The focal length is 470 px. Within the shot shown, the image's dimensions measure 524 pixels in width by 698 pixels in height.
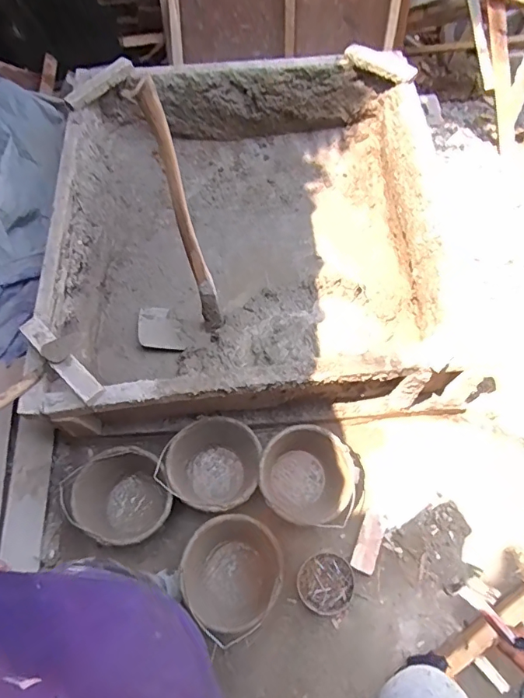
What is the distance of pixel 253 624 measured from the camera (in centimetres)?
104.0

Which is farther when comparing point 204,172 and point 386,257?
point 204,172

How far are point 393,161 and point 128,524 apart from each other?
1.308 meters

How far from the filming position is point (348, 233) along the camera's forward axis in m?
1.570

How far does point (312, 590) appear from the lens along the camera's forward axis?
45.14 inches

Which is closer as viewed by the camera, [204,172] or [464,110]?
[204,172]

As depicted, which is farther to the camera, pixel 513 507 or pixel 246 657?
pixel 513 507

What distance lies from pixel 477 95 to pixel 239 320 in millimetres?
1825

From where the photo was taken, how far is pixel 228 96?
153.4 centimetres

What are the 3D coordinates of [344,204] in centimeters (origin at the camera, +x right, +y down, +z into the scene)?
(28.3, -49.4, 162.1)

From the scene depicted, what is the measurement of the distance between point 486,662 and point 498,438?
543 millimetres

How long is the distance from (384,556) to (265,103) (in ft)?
4.638

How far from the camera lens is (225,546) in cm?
123.7

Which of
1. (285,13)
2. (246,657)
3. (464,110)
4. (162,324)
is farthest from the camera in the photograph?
(464,110)

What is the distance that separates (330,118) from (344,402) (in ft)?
3.235

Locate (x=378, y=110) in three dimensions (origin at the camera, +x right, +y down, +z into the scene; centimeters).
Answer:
(38.1, -78.0, 155.0)

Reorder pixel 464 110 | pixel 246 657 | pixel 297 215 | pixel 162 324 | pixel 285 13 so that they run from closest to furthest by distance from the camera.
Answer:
pixel 246 657
pixel 162 324
pixel 297 215
pixel 285 13
pixel 464 110

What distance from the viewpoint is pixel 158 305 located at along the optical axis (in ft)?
4.867

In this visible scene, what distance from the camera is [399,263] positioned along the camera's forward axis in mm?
1493

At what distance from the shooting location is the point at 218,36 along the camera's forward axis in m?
1.863

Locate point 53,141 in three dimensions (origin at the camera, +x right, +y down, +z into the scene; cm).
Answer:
(-70.1, -69.6, 159.0)

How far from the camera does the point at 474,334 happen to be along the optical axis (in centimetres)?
136.2

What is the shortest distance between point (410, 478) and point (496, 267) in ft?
2.218
